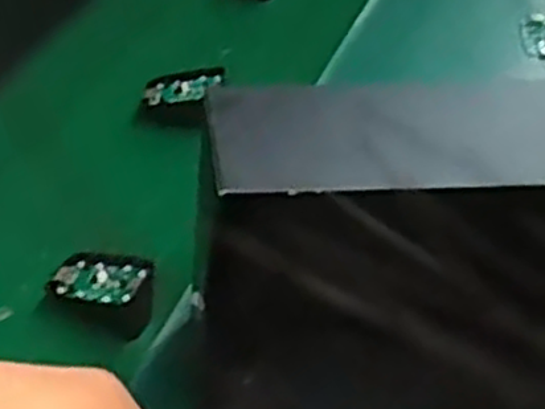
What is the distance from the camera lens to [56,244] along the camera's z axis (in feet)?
2.18

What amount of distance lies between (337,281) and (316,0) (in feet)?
1.63

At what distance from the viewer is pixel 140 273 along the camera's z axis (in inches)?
23.26

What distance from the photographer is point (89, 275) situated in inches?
23.72

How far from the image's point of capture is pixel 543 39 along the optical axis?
891 millimetres

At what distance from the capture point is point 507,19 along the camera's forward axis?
0.92 m

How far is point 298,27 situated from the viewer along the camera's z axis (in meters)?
0.99

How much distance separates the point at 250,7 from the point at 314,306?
1.440ft

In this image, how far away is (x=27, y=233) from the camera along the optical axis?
66.1 centimetres

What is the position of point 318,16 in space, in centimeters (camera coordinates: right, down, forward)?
(4.5, -19.0, 96.7)

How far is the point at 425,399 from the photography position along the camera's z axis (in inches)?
21.95

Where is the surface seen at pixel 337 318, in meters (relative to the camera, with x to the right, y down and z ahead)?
(0.037, 0.065, 0.560)

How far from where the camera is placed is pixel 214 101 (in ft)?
1.58

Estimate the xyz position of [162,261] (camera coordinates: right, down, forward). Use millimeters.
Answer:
(-78, 40, 665)
